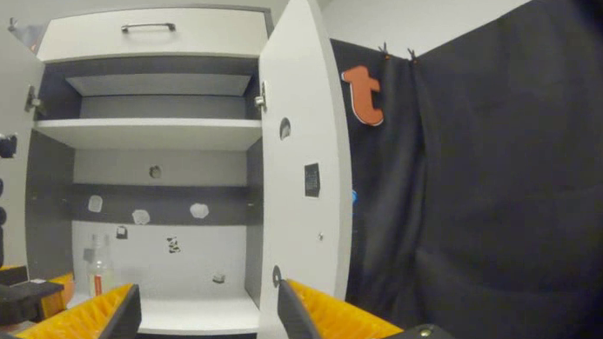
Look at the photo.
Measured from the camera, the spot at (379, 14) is 1675 millimetres away.
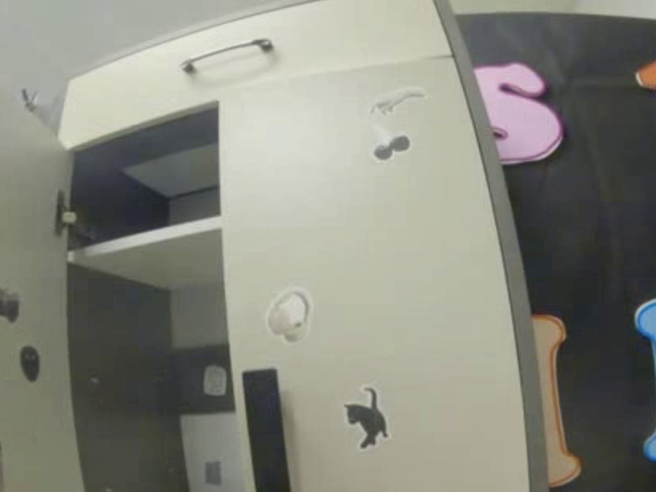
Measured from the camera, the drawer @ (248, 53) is 590 millimetres away.
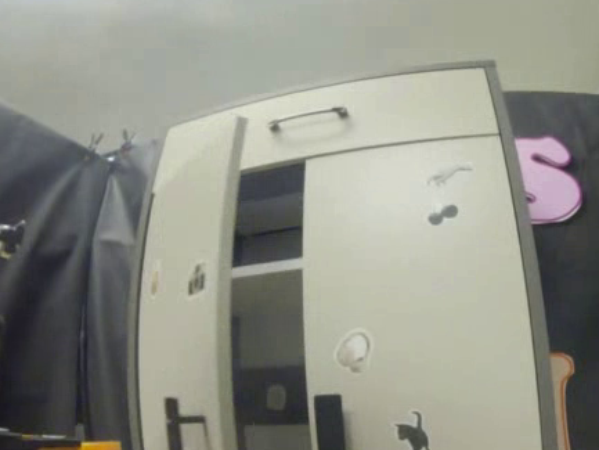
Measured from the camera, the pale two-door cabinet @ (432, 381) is 414 millimetres away.
